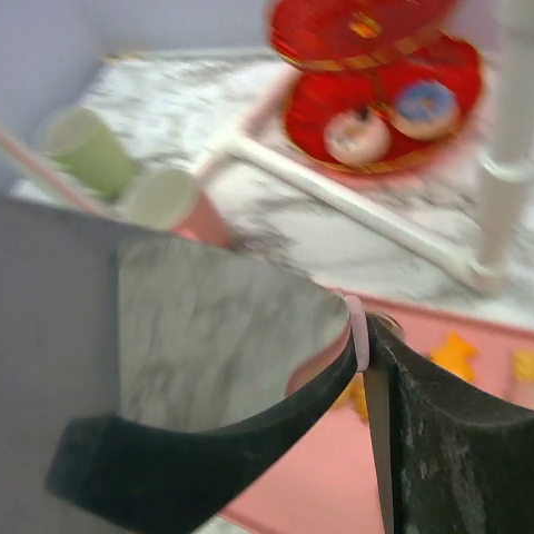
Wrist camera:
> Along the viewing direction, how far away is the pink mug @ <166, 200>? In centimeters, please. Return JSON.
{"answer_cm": 47.2}
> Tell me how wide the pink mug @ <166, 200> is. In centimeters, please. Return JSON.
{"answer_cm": 9.4}
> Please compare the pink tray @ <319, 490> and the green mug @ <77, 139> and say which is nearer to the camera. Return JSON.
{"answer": "pink tray"}
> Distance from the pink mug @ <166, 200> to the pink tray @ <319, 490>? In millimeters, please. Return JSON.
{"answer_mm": 325}
